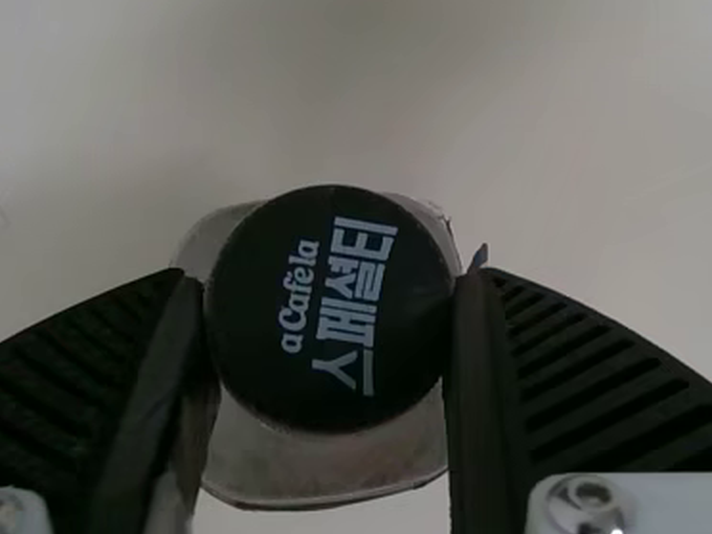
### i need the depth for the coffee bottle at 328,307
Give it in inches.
It's roughly 4.6 inches from the lens.

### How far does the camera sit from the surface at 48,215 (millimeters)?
It's 273 millimeters away.

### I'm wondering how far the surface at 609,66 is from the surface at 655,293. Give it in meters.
About 0.099 meters, straight-line.

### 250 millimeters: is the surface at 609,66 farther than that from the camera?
Yes

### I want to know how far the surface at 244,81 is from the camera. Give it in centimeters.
Maybe 29.2 centimeters.

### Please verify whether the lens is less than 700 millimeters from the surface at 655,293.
Yes

